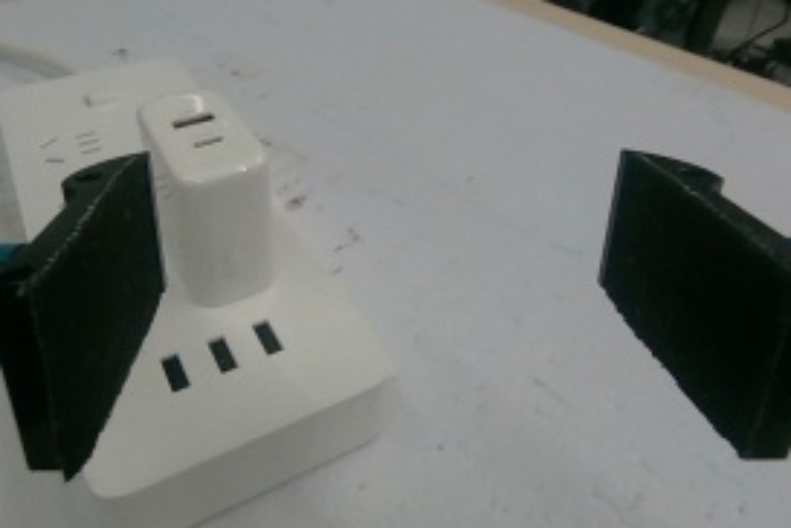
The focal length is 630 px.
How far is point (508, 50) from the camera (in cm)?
40.2
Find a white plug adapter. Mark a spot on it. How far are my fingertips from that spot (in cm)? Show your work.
Where the fingertips would meet: pixel (382, 261), depth ≈ 11.2 cm
White plug adapter: pixel (207, 155), depth ≈ 17.1 cm
Ahead = object depth − fingertip depth = 17.1 − 11.2 = 5.9 cm
Right of the fingertips ≈ -4.3 cm
Down from the fingertips ≈ -2.5 cm
Total distance = √(ahead² + right² + down²) = √(5.9² + (-4.3)² + (-2.5)²) = 7.7 cm
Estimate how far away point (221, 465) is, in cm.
16.0
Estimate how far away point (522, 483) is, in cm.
18.5
